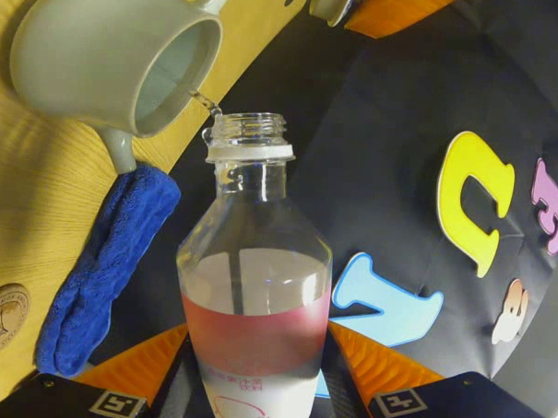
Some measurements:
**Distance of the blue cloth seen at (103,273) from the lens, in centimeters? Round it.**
31

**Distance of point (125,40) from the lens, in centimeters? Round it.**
8

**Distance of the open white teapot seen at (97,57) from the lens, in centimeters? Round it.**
8

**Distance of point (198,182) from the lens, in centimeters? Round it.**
48

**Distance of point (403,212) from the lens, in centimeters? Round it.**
54

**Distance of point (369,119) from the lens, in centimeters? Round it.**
54

